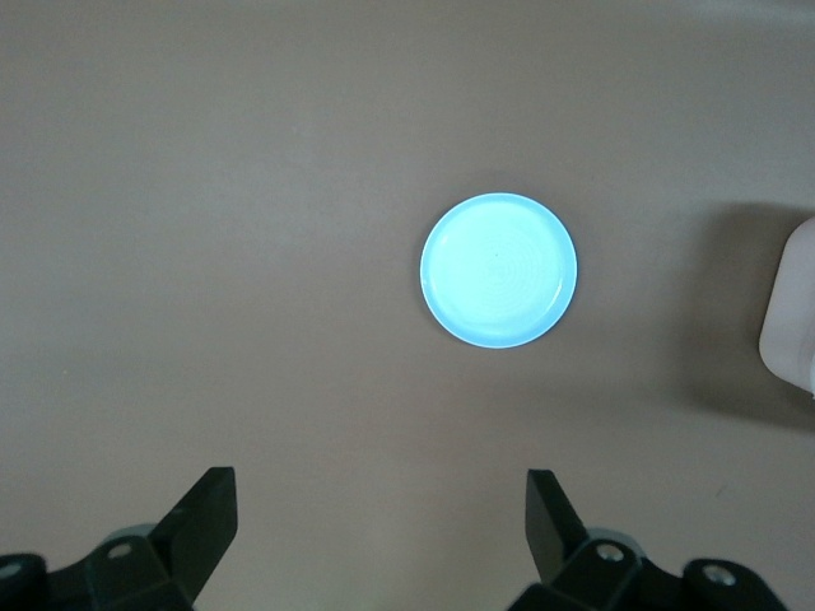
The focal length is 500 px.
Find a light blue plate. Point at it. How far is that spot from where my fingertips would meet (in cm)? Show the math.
Where the fingertips would meet: pixel (380, 497), depth ≈ 16.4 cm
Light blue plate: pixel (499, 260), depth ≈ 60.2 cm
Ahead = object depth − fingertip depth = 60.2 − 16.4 = 43.8 cm
Right of the fingertips ≈ 11.8 cm
Down from the fingertips ≈ -12.4 cm
Straight-line distance = √(ahead² + right² + down²) = √(43.8² + 11.8² + (-12.4)²) = 47.0 cm
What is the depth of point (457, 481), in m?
0.65
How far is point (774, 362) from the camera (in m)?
0.55
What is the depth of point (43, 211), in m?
0.66
